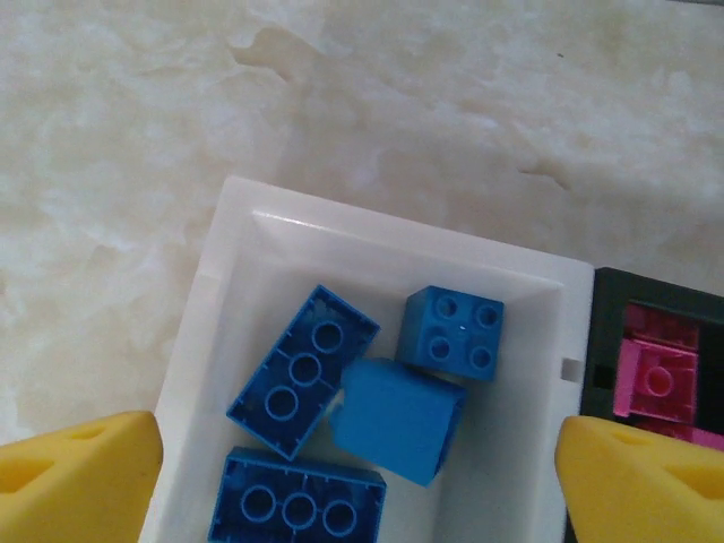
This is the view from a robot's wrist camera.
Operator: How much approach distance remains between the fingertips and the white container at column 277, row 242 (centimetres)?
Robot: 7.9
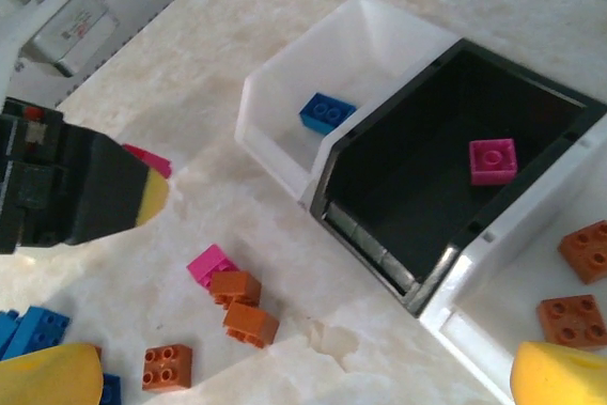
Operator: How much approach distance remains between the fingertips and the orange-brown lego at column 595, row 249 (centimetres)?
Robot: 16.9
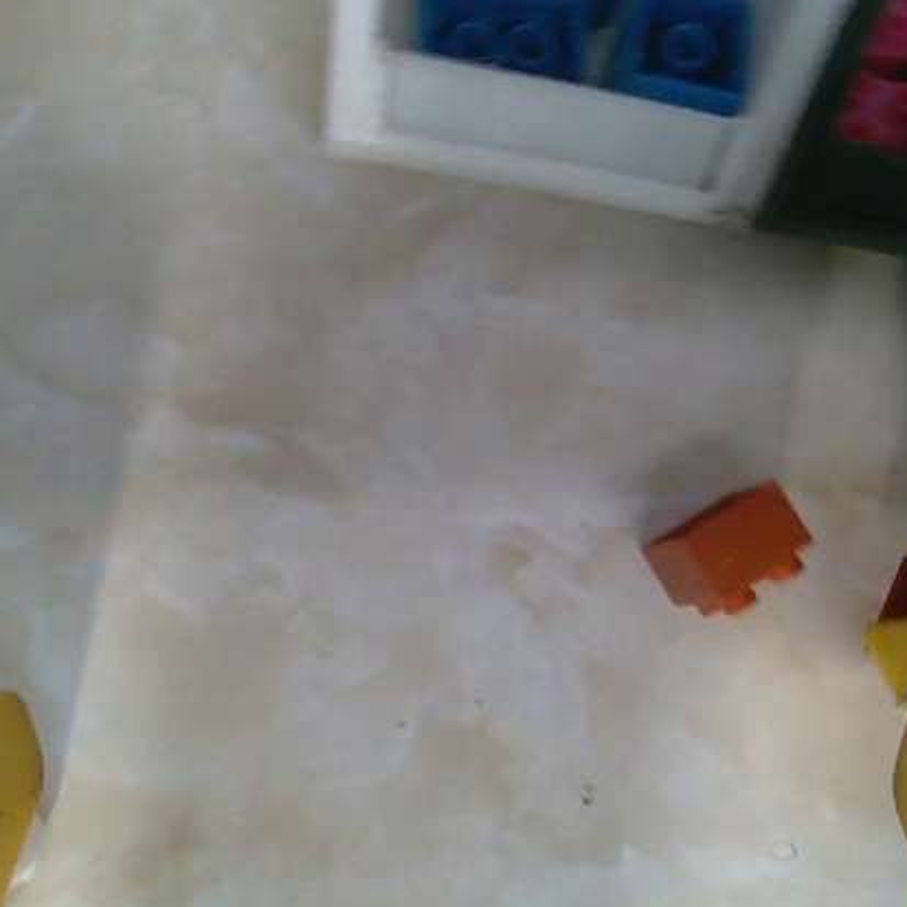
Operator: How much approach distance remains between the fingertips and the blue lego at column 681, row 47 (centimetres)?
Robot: 19.3
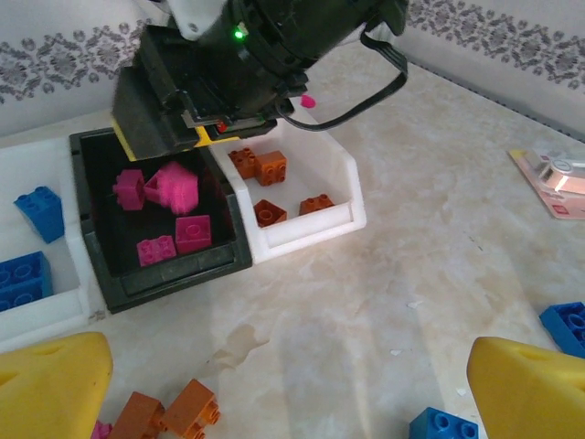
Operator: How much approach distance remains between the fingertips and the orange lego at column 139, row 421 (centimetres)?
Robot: 7.6
